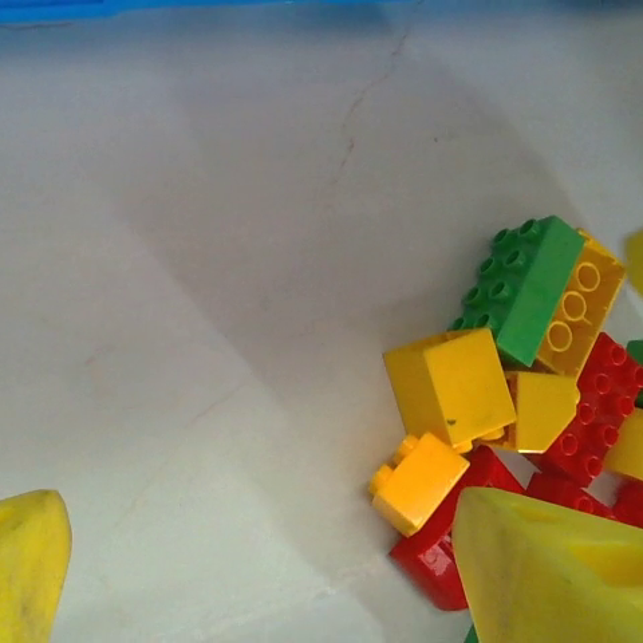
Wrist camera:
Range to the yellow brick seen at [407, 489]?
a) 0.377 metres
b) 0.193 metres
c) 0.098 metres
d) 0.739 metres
b
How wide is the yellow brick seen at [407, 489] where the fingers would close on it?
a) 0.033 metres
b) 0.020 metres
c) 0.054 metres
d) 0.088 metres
b
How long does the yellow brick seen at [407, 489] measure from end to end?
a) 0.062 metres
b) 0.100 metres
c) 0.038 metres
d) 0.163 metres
c
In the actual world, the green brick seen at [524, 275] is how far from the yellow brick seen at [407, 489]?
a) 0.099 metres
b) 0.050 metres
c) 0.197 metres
a
